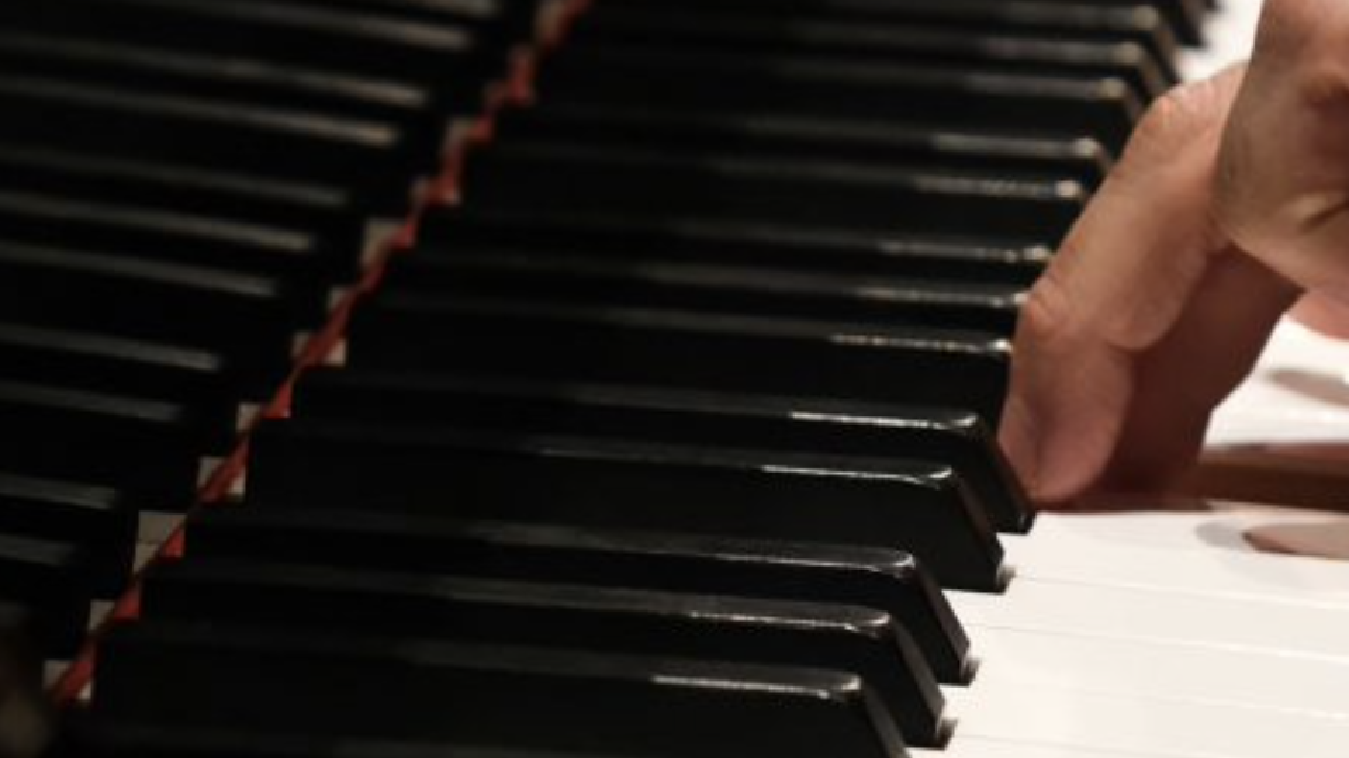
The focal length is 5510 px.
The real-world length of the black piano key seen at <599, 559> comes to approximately 9.1 cm.
